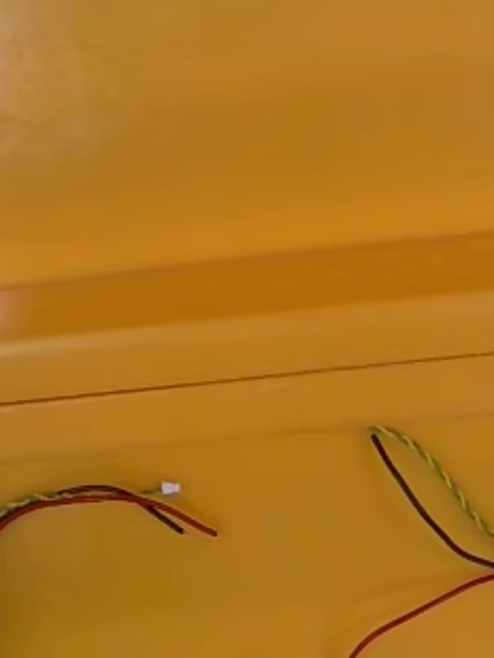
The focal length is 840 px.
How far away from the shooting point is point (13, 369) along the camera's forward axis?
0.676 feet

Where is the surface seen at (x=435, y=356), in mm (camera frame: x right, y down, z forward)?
(45, 7, 198)

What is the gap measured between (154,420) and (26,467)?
9.2 centimetres

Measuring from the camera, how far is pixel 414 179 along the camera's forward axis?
250 mm

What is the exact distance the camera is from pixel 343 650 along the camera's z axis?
286 mm

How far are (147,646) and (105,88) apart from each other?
18.6cm

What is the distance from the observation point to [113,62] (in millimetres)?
248

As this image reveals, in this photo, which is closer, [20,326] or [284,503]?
[20,326]

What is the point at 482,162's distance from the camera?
24.8 centimetres

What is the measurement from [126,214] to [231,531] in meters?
0.109

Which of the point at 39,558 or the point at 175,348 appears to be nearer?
the point at 175,348

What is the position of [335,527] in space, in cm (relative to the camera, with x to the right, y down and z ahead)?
(2.9, 6.6, 27.6)

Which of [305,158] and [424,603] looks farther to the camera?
[424,603]

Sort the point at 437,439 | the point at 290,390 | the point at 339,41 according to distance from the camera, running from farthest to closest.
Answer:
the point at 437,439, the point at 339,41, the point at 290,390

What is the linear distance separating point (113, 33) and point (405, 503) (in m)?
0.170

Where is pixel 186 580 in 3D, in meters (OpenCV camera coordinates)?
(-0.021, 0.086, 0.284)

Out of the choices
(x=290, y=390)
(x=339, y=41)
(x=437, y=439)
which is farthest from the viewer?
(x=437, y=439)

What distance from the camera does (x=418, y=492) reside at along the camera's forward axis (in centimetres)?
27.1

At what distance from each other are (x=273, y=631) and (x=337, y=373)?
12.9cm

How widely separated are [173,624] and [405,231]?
155mm

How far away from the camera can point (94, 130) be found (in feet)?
0.831

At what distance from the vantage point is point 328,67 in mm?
244

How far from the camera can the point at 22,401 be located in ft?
0.680
